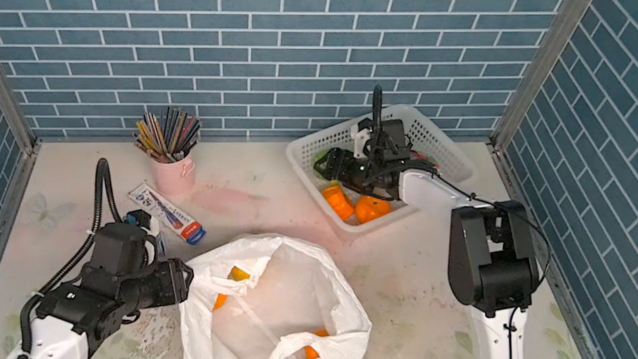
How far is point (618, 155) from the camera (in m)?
0.88
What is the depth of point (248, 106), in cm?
119.1
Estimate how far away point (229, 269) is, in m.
0.86
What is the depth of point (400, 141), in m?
0.89
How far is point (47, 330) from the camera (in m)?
0.54
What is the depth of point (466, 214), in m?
0.64
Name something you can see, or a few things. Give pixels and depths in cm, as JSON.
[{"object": "coloured pencils bunch", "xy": [170, 134], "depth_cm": 107.2}]
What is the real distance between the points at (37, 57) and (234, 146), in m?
0.49
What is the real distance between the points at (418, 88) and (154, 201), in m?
0.66
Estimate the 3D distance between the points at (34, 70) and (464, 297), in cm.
98.0
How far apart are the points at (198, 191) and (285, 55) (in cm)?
36.0
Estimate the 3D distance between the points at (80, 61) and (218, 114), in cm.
33.8
